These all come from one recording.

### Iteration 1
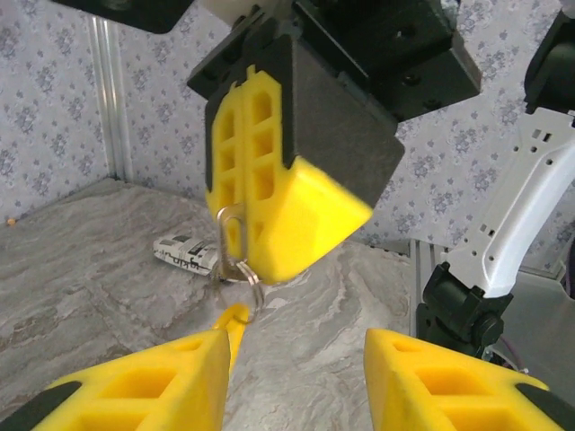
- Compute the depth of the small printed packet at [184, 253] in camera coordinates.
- Approximately 563 mm
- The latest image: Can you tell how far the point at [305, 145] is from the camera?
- Approximately 97 mm
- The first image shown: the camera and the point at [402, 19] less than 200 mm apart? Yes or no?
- Yes

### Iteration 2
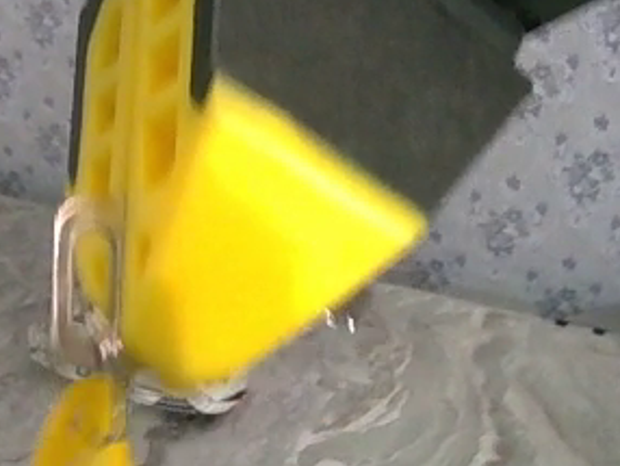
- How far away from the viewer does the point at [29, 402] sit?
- Approximately 572 mm
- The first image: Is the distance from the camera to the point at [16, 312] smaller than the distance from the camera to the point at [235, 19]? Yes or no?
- No
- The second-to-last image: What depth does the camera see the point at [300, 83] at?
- Approximately 97 mm
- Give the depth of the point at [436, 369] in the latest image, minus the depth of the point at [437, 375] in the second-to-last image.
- 571 mm
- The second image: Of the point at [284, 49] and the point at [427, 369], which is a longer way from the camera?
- The point at [427, 369]
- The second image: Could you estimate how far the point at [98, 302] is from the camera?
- Approximately 114 mm
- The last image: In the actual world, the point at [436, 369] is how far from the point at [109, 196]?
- Approximately 548 mm
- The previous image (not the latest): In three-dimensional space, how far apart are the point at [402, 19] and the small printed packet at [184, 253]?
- Approximately 514 mm
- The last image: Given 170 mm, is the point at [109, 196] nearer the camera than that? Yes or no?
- Yes
